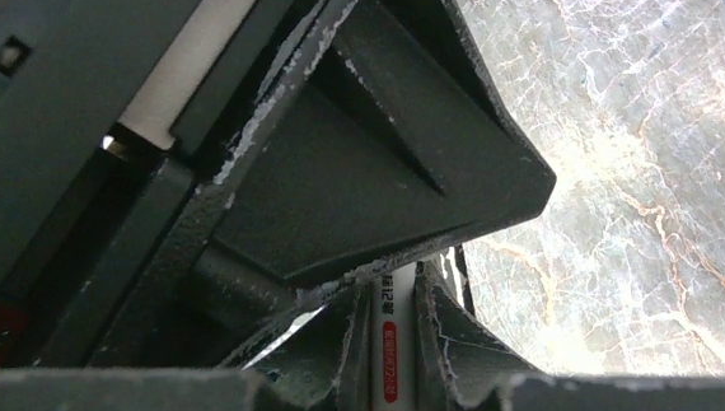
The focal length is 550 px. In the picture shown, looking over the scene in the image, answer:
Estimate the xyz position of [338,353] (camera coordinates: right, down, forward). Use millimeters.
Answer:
(-3, 23, 85)

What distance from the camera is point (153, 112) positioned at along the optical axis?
7.4 centimetres

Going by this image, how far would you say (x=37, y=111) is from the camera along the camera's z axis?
61 mm

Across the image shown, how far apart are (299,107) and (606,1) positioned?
232 mm

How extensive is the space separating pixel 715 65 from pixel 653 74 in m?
0.026

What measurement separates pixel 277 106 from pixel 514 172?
0.066m

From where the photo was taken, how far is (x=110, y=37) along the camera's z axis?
2.54 inches

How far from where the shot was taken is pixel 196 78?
0.079 meters

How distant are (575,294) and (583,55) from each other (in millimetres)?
122

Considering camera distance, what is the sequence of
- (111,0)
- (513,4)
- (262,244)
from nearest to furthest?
(111,0), (262,244), (513,4)

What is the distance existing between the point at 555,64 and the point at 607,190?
0.238 ft

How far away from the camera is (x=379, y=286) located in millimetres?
129

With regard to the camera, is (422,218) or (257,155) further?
(422,218)

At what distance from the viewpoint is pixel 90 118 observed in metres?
0.064

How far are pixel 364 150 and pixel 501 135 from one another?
1.41 inches

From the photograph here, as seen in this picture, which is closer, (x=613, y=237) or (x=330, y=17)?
(x=330, y=17)

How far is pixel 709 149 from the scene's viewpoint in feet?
0.754

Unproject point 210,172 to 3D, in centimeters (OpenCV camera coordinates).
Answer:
(-2.0, -0.4, 7.4)

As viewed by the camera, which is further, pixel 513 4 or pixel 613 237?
pixel 513 4

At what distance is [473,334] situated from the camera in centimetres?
9.2

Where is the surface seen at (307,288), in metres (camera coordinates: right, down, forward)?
(-0.009, 0.014, 0.091)

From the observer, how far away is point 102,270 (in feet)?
0.224

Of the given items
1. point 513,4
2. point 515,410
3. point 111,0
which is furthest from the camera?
point 513,4
